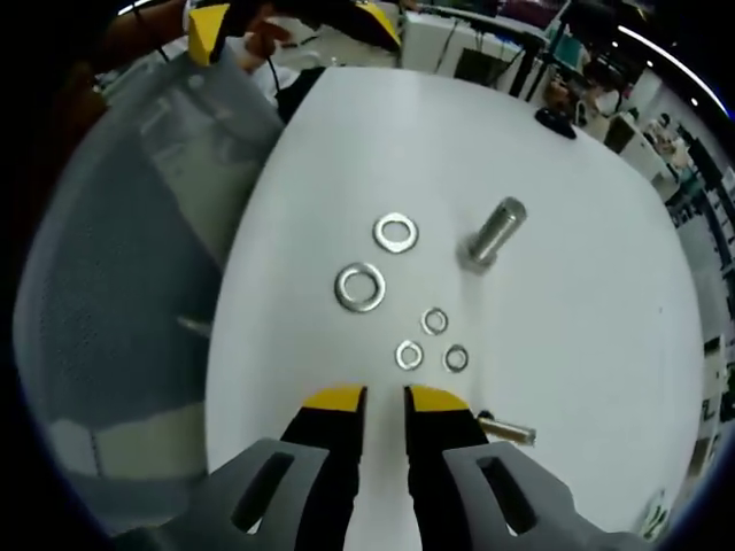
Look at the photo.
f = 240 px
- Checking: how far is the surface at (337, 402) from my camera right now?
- 8 cm.
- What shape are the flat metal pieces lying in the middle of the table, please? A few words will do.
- Round rings with central holes
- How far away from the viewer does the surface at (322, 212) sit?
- 19 cm.
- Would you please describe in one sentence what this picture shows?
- A gripper with black and yellow fingertips is over a white table holding several metal rings and two bolts, with a busy indoor workspace in the background.
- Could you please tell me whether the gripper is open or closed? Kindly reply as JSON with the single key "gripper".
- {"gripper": "open"}
